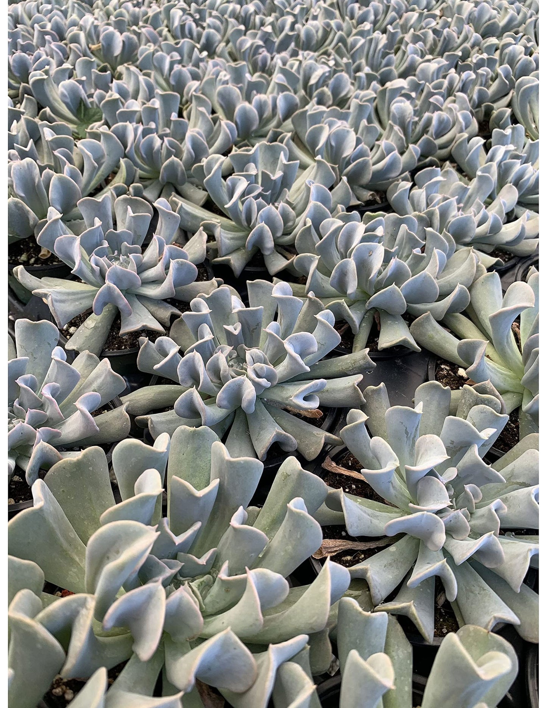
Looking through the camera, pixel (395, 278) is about 547 millimetres away.
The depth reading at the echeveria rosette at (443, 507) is 413 millimetres.
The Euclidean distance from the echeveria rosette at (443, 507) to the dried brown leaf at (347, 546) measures 66 millimetres.
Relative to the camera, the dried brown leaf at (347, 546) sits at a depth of 452 millimetres.
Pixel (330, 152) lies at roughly 661 millimetres from the camera.
